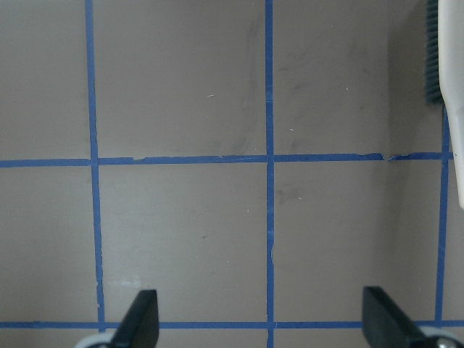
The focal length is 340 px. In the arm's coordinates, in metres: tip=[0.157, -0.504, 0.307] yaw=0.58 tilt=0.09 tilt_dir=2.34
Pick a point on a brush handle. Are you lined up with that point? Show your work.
Brush handle: at (452, 69)
Going straight down, the gripper lands at: (248, 213)
Gap right in the image ≈ 0.241 m
Gap up in the image ≈ 0.173 m
Image right, in the arm's axes = (cos(yaw), sin(yaw)) = (cos(0.58), sin(0.58)) = (0.836, 0.548)
Image up, in the arm's axes = (-sin(yaw), cos(yaw)) = (-0.548, 0.836)
Move = gap right × image right + gap up × image up = 0.241 × (0.836, 0.548) + 0.173 × (-0.548, 0.836) = (0.107, 0.277) m
New position = tip + move = (0.157, -0.504) + (0.107, 0.277) = (0.264, -0.227) m
Distance to move = √(0.107² + 0.277²) = 0.297 m
Lined up (within 0.02 m)? 0.297 ≥ 0.02, so no
